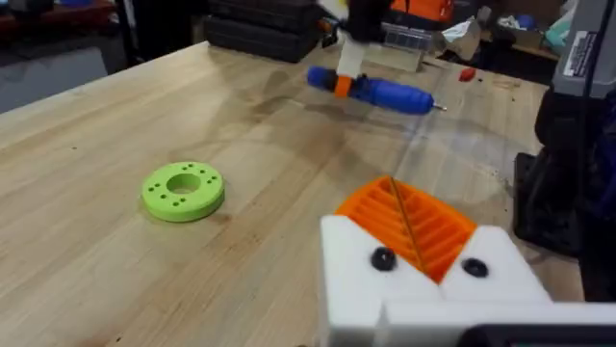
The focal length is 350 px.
Operator: Which is the far one, the green disc or the screwdriver?
A) the screwdriver B) the green disc
Robot: A
Operator: check: width of the green disc < 60 millimeters?
A) Yes B) No
Robot: B
